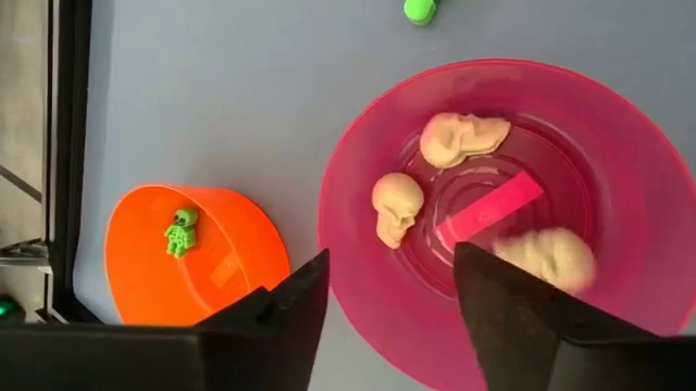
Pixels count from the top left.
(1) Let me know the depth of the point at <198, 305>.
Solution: 24.5 cm
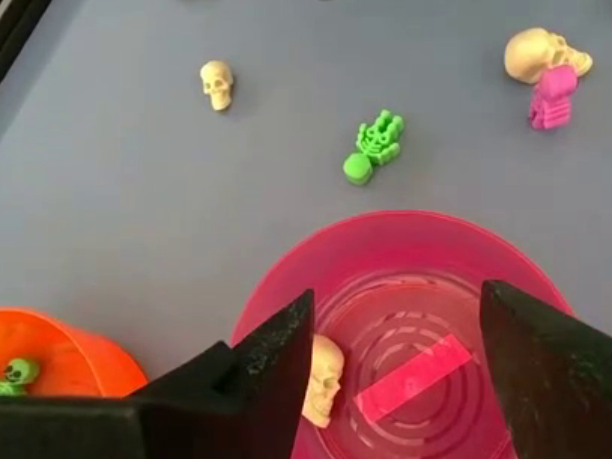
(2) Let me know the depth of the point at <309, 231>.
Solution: 22.1 cm
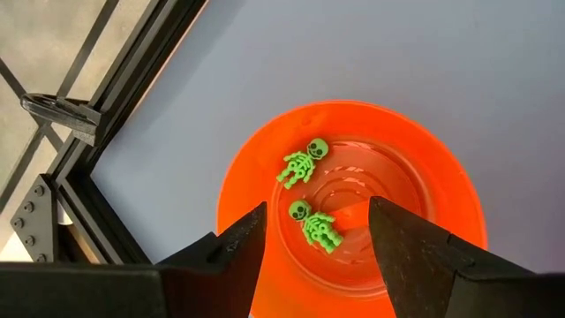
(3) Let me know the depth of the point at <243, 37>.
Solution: 18.9 cm
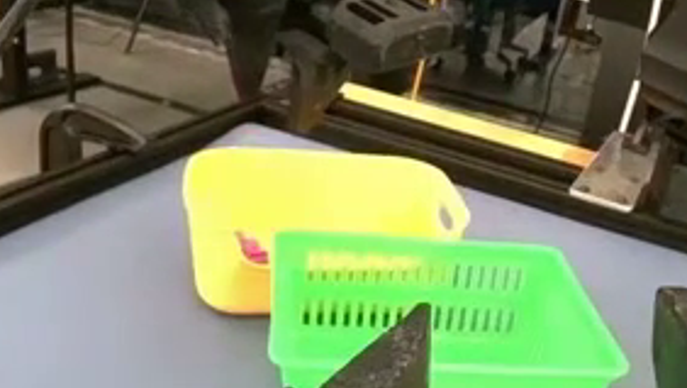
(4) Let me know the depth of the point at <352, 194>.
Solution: 51.0 cm
